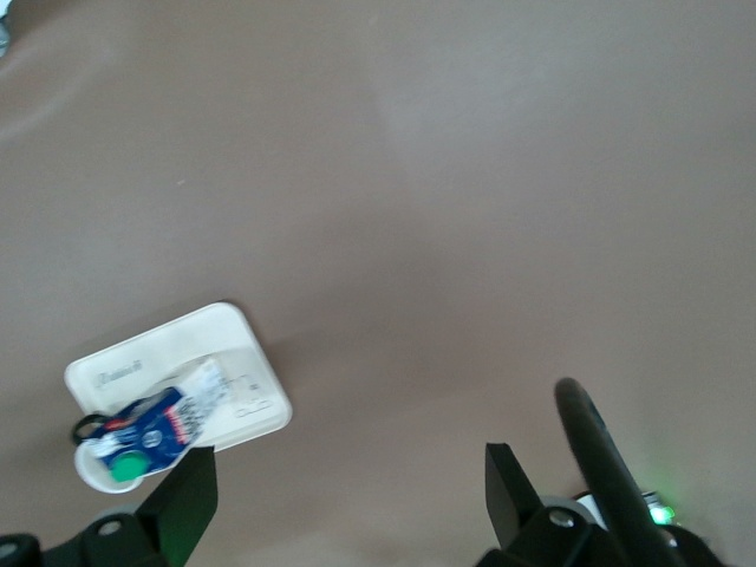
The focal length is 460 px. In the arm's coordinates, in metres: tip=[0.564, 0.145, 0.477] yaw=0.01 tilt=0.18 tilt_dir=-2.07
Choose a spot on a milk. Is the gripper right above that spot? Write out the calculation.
Milk: pixel (151, 435)
Where the gripper would land: (399, 234)
Offset right in the picture ≈ -0.276 m
Offset up in the picture ≈ -0.199 m
Picture right, in the arm's axes = (cos(yaw), sin(yaw)) = (cos(0.01), sin(0.01)) = (1.000, 0.010)
Picture up, in the arm's axes = (-sin(yaw), cos(yaw)) = (-0.010, 1.000)
Move = offset right × picture right + offset up × picture up = -0.276 × (1.000, 0.010) + (-0.199) × (-0.010, 1.000) = (-0.274, -0.202) m
Target = tip + move = (0.564, 0.145) + (-0.274, -0.202) = (0.290, -0.057) m
Distance to move = √((-0.274)² + (-0.202)²) = 0.340 m
Lined up (within 0.02 m)? 0.340 ≥ 0.02, so no
